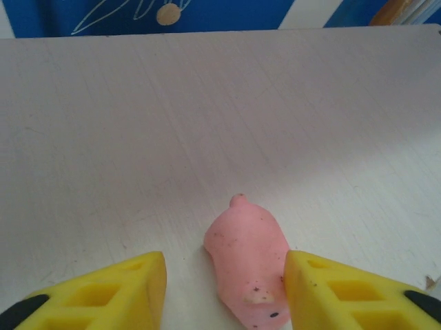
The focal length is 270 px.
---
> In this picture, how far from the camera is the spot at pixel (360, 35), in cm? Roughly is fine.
26 cm.
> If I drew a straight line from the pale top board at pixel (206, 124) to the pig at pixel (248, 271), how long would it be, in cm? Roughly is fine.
8 cm.
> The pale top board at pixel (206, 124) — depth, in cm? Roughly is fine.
15 cm.
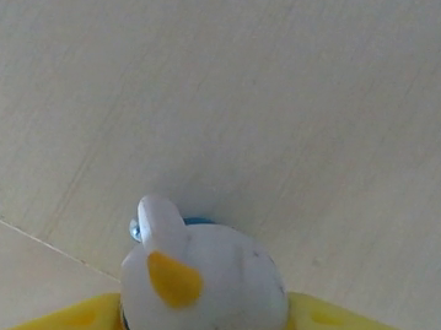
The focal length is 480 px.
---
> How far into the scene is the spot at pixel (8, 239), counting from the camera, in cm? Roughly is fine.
17 cm.
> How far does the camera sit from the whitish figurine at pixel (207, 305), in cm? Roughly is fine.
8 cm.
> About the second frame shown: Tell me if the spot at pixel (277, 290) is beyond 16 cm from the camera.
No.
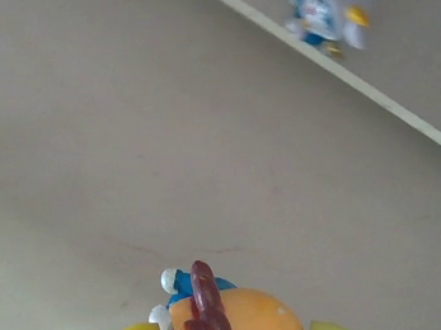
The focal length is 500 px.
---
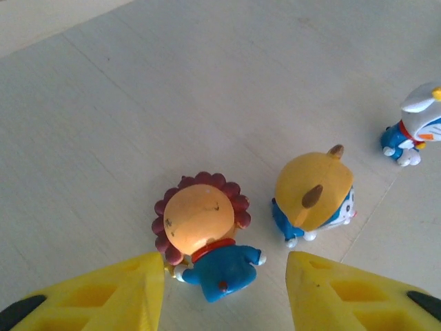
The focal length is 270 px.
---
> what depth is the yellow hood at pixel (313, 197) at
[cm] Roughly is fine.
9 cm.
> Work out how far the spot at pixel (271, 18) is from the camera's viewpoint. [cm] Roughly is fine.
19 cm.
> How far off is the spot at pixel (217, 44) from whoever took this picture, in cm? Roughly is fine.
17 cm.
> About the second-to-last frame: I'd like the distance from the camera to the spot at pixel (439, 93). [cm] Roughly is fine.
25 cm.
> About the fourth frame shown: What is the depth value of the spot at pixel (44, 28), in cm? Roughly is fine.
16 cm.
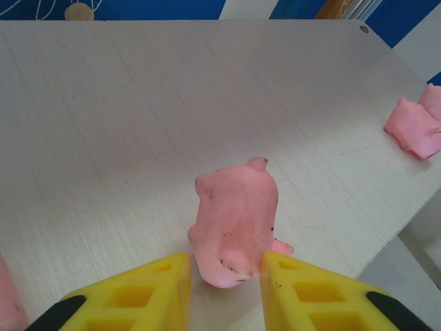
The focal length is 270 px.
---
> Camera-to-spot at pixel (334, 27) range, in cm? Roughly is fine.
30 cm.
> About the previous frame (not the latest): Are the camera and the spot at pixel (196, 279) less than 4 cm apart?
No.
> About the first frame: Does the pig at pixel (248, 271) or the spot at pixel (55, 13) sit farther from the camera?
The spot at pixel (55, 13).
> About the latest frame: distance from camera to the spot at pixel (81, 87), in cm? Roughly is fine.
13 cm.
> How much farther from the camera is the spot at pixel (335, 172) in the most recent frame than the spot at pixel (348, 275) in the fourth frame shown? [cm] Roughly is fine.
10 cm.
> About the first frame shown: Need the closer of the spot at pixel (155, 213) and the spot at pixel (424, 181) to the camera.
The spot at pixel (155, 213).
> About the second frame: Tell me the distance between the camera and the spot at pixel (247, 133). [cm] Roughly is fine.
11 cm.
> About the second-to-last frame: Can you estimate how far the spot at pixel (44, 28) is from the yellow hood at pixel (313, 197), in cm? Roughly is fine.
18 cm.
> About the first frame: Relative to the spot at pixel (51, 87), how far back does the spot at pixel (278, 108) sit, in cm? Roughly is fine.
5 cm.
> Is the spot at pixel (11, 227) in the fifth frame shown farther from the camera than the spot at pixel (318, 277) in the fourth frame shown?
Yes.
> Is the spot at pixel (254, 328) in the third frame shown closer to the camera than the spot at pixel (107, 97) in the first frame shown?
Yes.
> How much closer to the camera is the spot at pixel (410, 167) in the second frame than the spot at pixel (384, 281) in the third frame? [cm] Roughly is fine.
18 cm.
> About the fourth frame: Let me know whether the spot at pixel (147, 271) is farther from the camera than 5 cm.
Yes.
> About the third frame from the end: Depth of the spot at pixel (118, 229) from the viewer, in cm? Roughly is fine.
30 cm.
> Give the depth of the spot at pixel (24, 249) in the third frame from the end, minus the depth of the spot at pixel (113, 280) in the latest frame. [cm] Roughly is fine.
22 cm.
